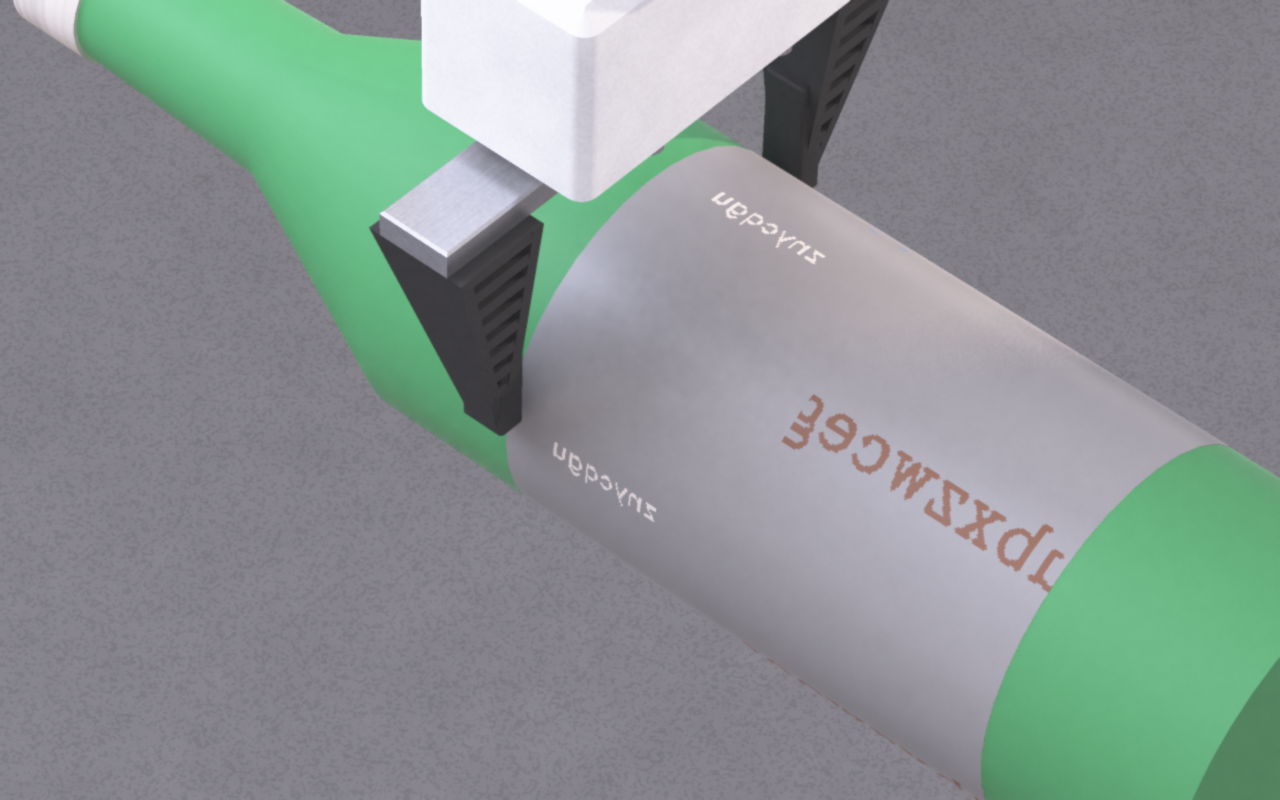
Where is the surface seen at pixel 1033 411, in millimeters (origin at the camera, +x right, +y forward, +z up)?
(68, 934, -2)

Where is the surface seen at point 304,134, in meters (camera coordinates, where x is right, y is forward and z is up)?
(-0.062, 1.009, 0.049)

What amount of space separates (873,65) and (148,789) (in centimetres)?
58.0

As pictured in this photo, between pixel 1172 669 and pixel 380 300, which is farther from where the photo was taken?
pixel 380 300

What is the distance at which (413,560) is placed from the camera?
2487 millimetres

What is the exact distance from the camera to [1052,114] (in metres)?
2.70

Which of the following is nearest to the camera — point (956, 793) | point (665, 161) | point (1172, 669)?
point (1172, 669)

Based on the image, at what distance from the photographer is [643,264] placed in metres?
0.96

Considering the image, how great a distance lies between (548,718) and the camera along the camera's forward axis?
95.43 inches

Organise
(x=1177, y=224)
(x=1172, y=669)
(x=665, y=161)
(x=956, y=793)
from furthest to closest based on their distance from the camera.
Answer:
(x=1177, y=224)
(x=956, y=793)
(x=665, y=161)
(x=1172, y=669)

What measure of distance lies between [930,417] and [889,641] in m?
0.04

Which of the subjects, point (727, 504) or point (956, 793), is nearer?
point (727, 504)

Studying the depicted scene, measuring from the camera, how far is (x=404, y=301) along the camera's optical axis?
98.2 centimetres

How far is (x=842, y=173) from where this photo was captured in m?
2.67

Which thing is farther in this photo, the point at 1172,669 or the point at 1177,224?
the point at 1177,224

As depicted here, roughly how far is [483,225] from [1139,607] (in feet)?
0.42

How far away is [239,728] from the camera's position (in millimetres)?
2416

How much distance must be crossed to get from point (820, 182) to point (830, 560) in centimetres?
173.3

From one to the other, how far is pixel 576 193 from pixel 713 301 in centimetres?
4.8

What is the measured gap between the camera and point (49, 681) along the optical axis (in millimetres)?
2433

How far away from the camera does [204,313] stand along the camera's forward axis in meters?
2.59

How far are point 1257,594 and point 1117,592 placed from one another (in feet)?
0.08

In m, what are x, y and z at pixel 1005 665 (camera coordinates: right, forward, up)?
(0.062, 0.919, -0.045)
